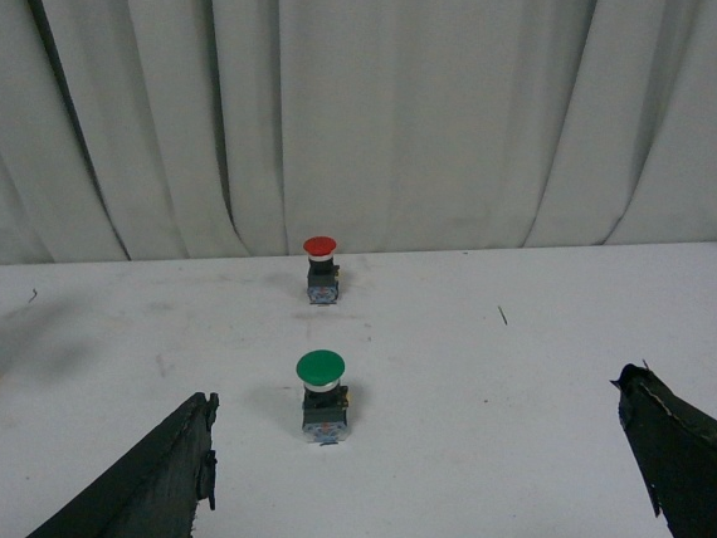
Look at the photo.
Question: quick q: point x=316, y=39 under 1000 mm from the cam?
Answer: Yes.

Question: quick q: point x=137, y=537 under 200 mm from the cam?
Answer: Yes.

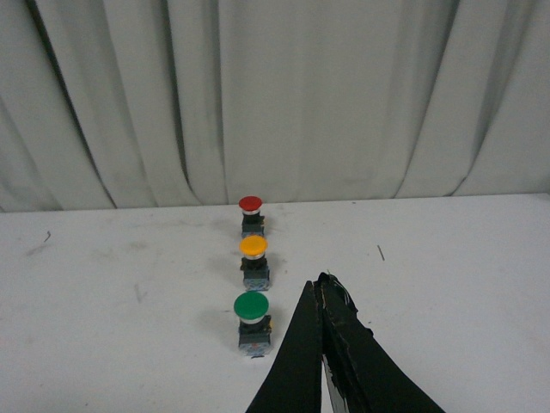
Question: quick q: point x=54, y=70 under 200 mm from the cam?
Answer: No.

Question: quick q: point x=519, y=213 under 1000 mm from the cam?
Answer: Yes.

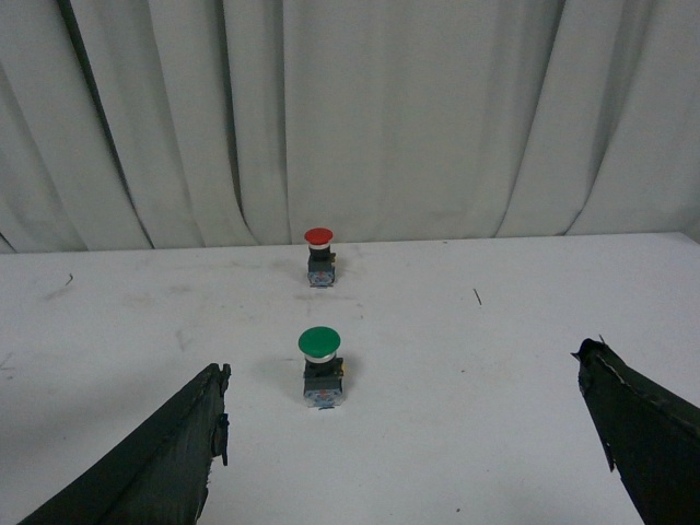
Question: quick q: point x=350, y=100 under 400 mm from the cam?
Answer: No.

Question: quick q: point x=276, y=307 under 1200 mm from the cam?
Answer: Yes.

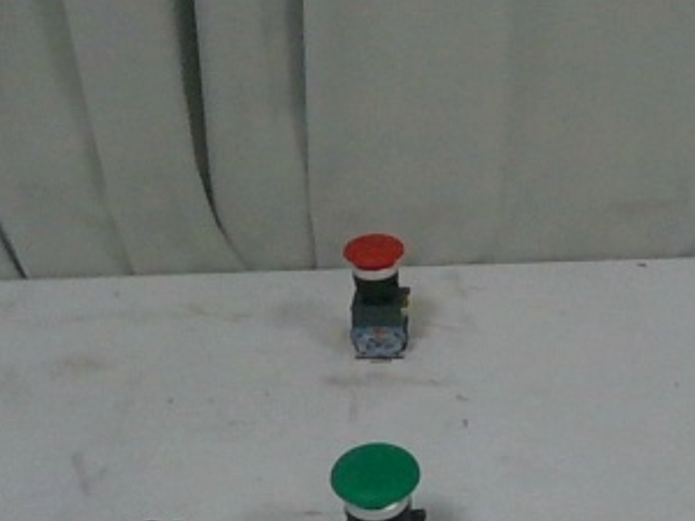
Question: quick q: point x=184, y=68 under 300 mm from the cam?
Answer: No.

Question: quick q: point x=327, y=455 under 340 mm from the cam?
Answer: No.

